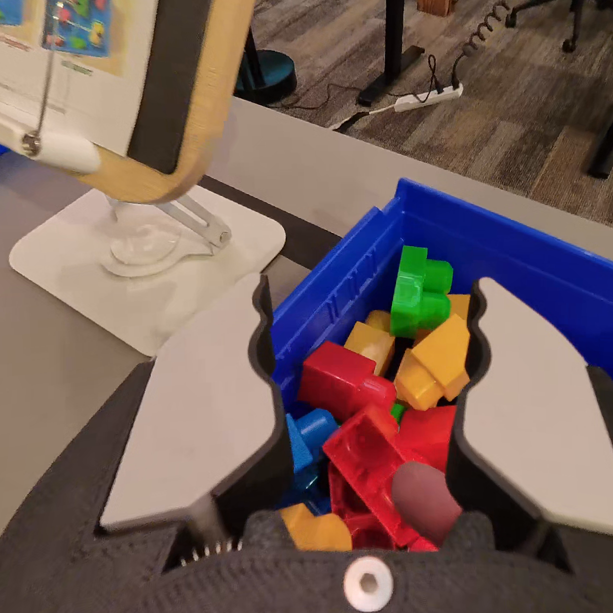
Check which of the spot at pixel (252,110) and the spot at pixel (408,456) is farther from the camera. the spot at pixel (252,110)
How far does the spot at pixel (307,361) lie from the point of view of this shot? 25.2 centimetres
camera distance: the spot at pixel (566,117) less than the spot at pixel (406,291)? no
depth of the spot at pixel (449,288) 27.7 centimetres
